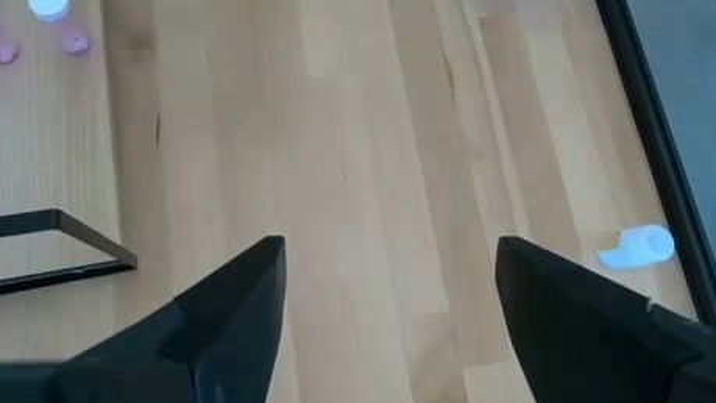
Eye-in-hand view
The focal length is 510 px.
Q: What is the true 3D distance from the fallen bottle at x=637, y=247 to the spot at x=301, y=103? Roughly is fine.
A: 33 cm
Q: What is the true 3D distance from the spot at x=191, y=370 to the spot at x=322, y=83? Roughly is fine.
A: 45 cm
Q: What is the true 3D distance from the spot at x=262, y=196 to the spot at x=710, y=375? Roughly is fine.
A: 41 cm
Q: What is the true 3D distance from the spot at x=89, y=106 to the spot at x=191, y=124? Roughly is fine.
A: 9 cm
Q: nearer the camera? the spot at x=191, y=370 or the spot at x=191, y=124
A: The spot at x=191, y=370
